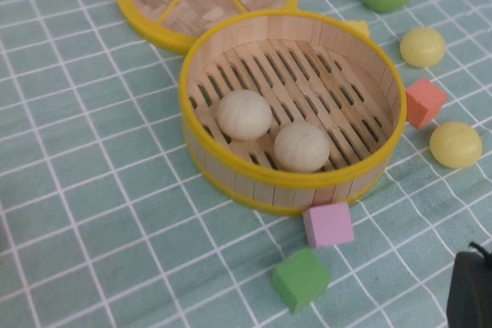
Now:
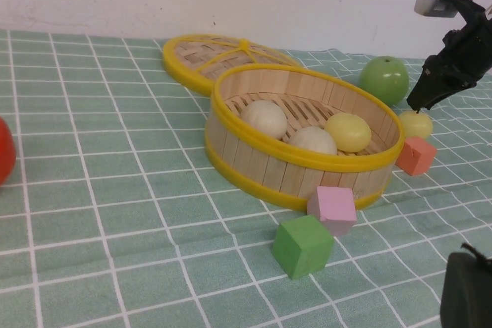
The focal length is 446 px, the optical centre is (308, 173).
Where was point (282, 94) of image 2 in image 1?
[263, 41]
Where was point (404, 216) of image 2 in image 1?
[408, 198]
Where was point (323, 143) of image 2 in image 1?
[313, 147]
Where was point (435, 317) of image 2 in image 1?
[438, 326]
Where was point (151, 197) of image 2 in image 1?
[142, 236]
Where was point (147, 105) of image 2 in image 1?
[114, 91]
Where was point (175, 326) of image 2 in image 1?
out of view
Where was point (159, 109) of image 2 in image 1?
[128, 94]
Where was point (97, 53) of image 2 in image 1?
[41, 11]
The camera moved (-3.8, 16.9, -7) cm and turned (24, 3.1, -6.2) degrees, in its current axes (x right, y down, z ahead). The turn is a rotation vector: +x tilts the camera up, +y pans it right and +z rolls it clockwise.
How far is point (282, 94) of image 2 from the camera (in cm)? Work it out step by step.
Same point in image 1: (263, 41)
Lens distortion: small
Without the rotation = (263, 41) rotated by (-24, -3.1, 6.2) degrees = (244, 226)
Parallax in y = 226 − 94 = 132 px
Pixels from centre = 226 − 173 = 53 px
Depth = (focal length × move down − pixels from centre × move ahead) ÷ parallax = (446 × 16.9 − 53 × (-7)) ÷ 132 = (7537.4 − (-371)) ÷ 132 = 7908.4 ÷ 132 = 59.9 cm
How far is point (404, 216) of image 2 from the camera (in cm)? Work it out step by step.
Same point in image 1: (408, 198)
Lens distortion: small
Without the rotation = (408, 198) rotated by (-24, -3.1, 6.2) degrees = (379, 412)
Parallax in y = 412 − 216 = 196 px
Pixels from centre = 412 − 173 = 239 px
Depth = (focal length × move down − pixels from centre × move ahead) ÷ parallax = (446 × 16.9 − 239 × (-7)) ÷ 196 = (7537.4 − (-1673)) ÷ 196 = 9210.4 ÷ 196 = 47.0 cm
